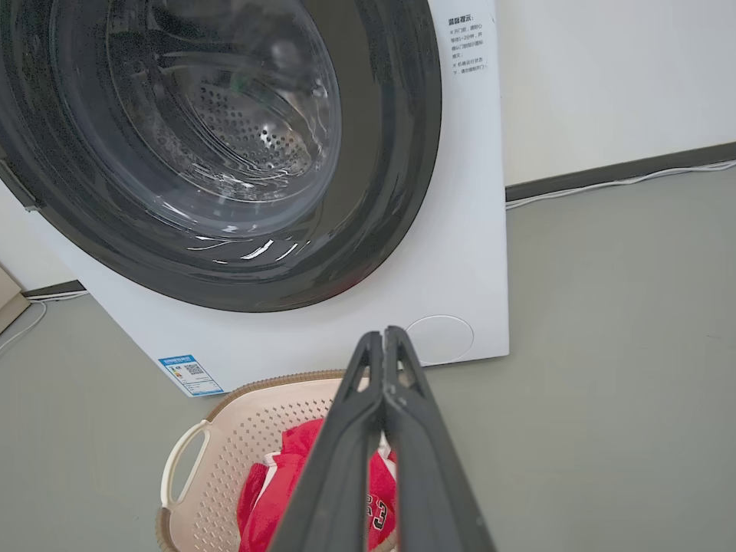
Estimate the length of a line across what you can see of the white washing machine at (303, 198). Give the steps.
Physical size ≈ 59.3 cm
Edge pixels: (18, 198), (504, 198)
Apparent size = 504 − 18 = 486 px
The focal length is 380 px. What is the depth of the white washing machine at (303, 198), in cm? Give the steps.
Distance = focal length × physical size ÷ apparent size = 380 × 59.3 ÷ 486 = 46.4 cm
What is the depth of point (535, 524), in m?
0.474
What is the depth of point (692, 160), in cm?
98.9
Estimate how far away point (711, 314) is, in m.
0.652
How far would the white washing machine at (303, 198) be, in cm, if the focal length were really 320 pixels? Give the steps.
Distance = focal length × physical size ÷ apparent size = 320 × 59.3 ÷ 486 = 39.0 cm
